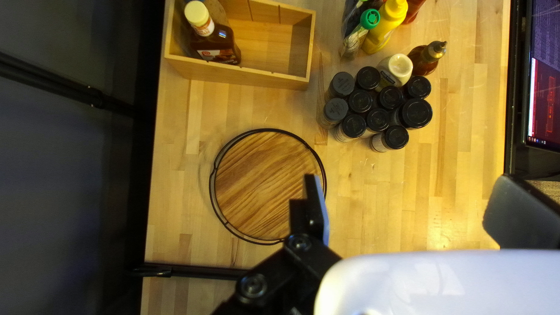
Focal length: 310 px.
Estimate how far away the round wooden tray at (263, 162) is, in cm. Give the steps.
Actual size ≈ 24.4 cm
Edge pixels: (223, 224), (303, 140)
Size in the image = √((303 − 223)² + (224 − 140)²) = 116 px
Depth = focal length × actual size / size in the image = 310 × 24.4 / 116 = 65.2 cm
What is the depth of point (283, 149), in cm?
64.8
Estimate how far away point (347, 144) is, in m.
0.670
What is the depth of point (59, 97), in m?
0.609
